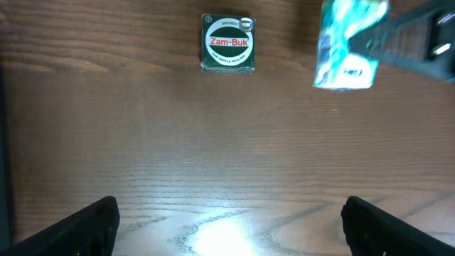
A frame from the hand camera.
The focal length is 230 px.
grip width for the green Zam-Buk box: 61 mm.
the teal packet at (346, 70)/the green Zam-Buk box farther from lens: The green Zam-Buk box.
